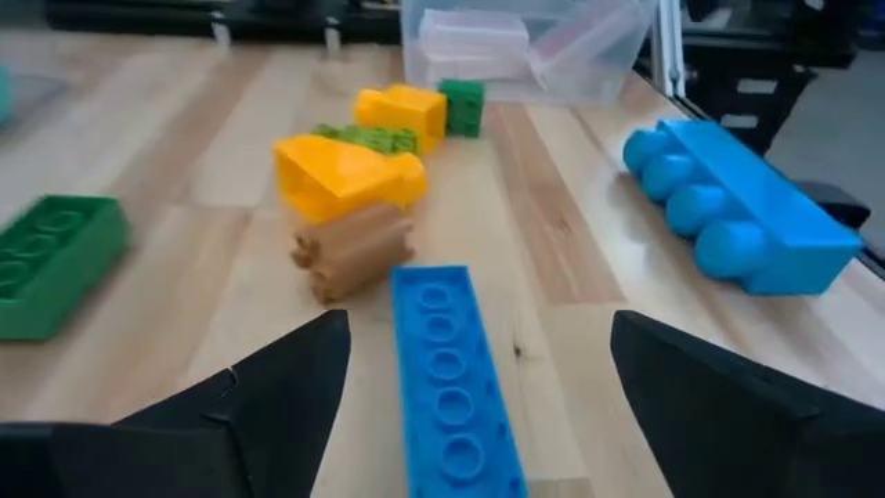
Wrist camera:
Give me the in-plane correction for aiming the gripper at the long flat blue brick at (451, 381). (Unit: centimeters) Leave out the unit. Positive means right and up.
[-0.8, -3.6]

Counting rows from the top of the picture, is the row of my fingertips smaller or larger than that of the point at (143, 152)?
larger

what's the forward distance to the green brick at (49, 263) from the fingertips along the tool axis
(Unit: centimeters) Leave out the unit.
5.7

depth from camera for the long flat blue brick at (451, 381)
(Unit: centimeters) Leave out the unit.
14.9

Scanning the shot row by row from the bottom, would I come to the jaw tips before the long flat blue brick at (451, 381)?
no

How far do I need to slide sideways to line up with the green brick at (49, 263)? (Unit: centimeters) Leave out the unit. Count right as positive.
-15.8

